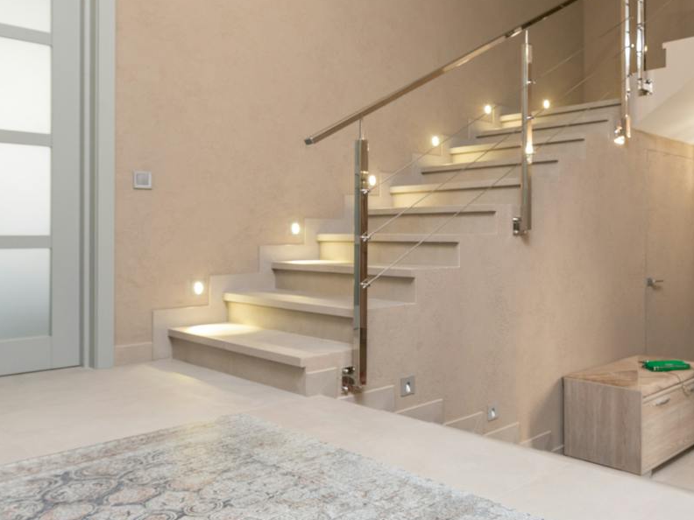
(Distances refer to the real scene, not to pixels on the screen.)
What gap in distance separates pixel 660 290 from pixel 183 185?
10.6ft

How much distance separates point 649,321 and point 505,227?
1.73 meters

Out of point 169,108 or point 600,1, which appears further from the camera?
point 600,1

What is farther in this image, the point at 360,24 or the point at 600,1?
the point at 600,1

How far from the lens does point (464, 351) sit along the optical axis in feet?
11.9

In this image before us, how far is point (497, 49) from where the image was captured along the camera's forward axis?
590 centimetres

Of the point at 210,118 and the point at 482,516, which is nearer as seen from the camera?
the point at 482,516

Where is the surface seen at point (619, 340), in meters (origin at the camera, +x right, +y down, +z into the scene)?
(1.86, 0.55, 4.51)

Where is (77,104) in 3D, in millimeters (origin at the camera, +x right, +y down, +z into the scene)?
(-1305, -809, 4033)

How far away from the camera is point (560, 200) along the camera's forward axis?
4.02 meters

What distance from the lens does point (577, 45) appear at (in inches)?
255

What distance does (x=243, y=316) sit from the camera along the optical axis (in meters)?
4.33

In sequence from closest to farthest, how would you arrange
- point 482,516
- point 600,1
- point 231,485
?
1. point 482,516
2. point 231,485
3. point 600,1

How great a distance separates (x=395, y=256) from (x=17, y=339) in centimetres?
186

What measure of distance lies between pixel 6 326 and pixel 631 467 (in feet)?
10.6

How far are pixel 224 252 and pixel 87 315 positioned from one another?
77cm

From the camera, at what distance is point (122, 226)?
405 cm

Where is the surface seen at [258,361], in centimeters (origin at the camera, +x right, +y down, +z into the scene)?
(-36, 46, 347)

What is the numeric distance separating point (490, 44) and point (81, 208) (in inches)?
90.3

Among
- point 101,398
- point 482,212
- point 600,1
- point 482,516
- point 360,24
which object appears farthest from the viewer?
point 600,1

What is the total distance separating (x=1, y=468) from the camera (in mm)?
2367

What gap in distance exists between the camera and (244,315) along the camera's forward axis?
4319 millimetres

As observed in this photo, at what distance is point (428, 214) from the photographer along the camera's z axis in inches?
168
